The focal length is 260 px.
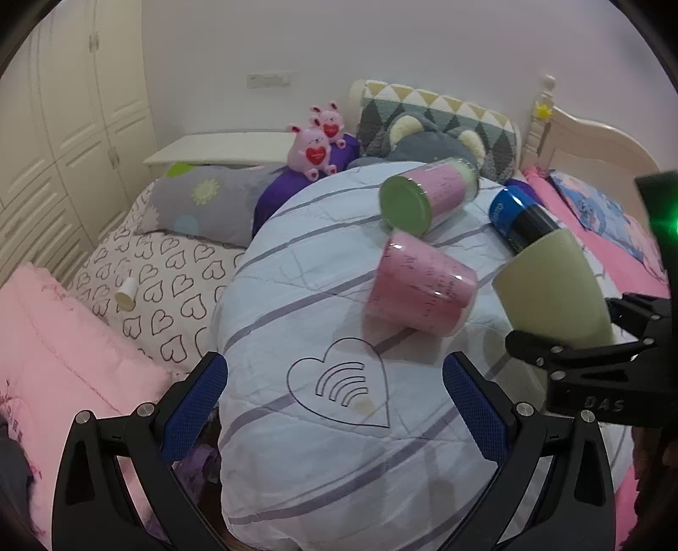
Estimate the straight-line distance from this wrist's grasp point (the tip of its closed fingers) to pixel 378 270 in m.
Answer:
0.051

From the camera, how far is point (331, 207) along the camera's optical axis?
0.288 metres

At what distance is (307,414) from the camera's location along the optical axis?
0.463 feet

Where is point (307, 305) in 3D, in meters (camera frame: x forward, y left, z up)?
(0.195, 0.019, -0.020)

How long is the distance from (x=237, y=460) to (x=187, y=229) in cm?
93.5

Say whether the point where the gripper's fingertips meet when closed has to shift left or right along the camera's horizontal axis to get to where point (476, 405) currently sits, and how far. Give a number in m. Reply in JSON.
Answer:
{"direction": "right", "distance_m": 0.052}

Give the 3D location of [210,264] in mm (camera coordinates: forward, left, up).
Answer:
(790, 401, 46)

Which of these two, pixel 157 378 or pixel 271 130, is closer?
pixel 157 378

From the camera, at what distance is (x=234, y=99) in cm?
107.6

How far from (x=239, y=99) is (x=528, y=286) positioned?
4.840 ft

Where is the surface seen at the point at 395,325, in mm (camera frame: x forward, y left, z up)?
(187, -46, -35)

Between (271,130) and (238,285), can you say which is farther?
(271,130)

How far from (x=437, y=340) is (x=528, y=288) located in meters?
0.078

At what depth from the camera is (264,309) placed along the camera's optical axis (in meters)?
0.191

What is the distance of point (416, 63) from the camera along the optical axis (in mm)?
778

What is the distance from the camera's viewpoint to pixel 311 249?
0.237m

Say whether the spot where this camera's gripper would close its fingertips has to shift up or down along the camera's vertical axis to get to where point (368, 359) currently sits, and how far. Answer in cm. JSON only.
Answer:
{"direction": "down", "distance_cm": 1.9}

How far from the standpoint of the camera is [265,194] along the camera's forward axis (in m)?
0.590

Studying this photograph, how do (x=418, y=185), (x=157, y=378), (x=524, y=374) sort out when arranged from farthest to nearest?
(x=157, y=378) > (x=418, y=185) > (x=524, y=374)

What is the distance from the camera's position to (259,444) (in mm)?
129

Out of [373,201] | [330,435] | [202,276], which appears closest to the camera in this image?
[330,435]

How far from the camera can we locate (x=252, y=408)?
0.470 ft

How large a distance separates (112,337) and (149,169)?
1.139 metres

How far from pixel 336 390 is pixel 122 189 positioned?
1833mm

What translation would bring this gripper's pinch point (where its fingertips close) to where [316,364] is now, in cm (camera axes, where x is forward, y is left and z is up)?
(3.3, 1.1, -2.1)

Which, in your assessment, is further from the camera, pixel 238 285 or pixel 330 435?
pixel 238 285

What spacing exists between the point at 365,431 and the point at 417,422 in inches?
1.30
